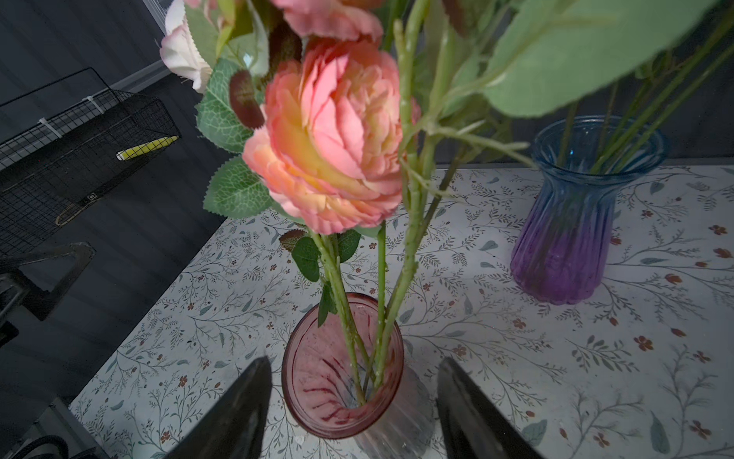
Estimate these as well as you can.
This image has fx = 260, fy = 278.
> Under 10 in from the camera, the spot at pixel column 138, row 37? Reply YES or NO.
NO
> Please compute the straight-line distance between the spot at pixel column 138, row 37 and the spot at pixel column 446, row 222.
around 32.6 in
> Can you tell me which is farther away, the spot at pixel column 135, row 88 or the spot at pixel column 468, row 277?
the spot at pixel column 135, row 88
> Would you say the spot at pixel column 446, row 222 is behind the spot at pixel column 603, row 342, depth-wise, from the camera's view? Reply YES or NO.
YES
